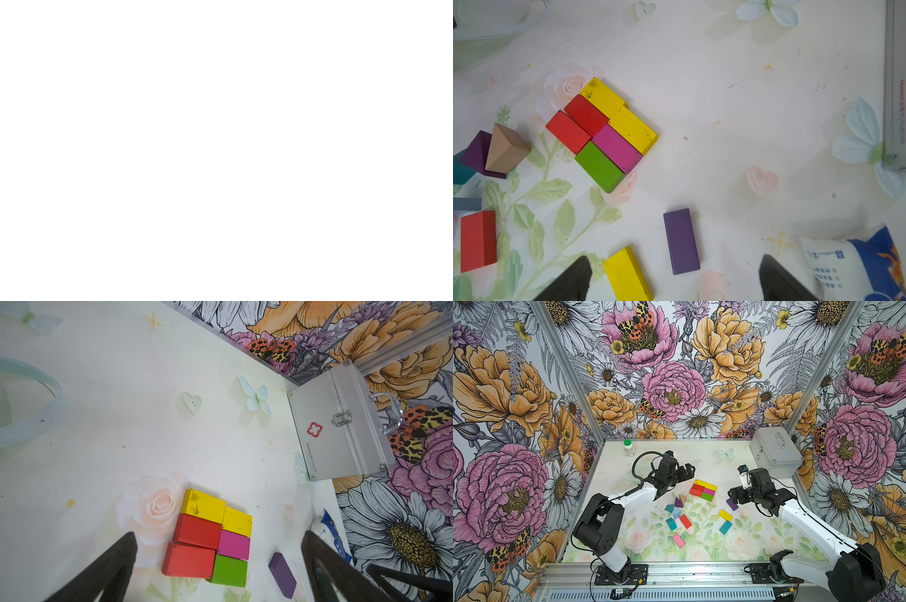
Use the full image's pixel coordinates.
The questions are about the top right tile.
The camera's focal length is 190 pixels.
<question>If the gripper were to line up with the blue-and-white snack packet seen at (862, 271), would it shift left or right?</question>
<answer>Right.</answer>
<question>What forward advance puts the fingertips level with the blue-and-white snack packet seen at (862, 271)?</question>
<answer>4.3 cm.</answer>
